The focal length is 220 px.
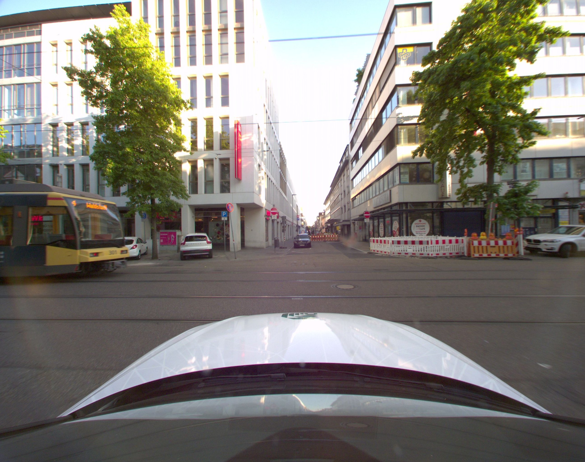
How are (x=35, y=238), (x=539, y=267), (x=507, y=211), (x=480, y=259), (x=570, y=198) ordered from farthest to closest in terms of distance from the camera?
(x=570, y=198), (x=507, y=211), (x=480, y=259), (x=539, y=267), (x=35, y=238)

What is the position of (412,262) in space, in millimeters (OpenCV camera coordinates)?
(5558, 1550, 10481)

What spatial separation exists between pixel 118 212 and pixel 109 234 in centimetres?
148

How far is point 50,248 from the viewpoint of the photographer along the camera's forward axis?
7089mm

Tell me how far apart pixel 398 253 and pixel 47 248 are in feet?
51.3

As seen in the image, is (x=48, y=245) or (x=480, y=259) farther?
(x=480, y=259)

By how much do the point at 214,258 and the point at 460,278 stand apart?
1276 centimetres

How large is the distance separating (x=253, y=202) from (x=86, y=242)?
11.0 metres

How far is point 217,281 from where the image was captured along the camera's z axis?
23.4ft

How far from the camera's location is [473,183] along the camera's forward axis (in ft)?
54.2

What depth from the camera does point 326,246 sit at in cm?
2406

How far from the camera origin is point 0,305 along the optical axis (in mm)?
5014

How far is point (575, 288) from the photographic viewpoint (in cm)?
541

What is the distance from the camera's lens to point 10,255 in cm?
699

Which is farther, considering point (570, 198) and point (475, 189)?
point (570, 198)

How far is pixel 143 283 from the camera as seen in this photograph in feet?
22.9

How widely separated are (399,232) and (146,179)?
18.4 m

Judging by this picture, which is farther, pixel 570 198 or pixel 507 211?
pixel 570 198

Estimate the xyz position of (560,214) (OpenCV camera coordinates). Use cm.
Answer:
(2024, -118, 1675)

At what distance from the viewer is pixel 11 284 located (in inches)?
287

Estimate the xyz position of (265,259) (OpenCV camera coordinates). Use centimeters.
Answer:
(-183, 176, 1295)

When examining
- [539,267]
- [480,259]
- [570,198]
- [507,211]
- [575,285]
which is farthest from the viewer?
[570,198]

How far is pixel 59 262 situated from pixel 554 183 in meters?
28.7
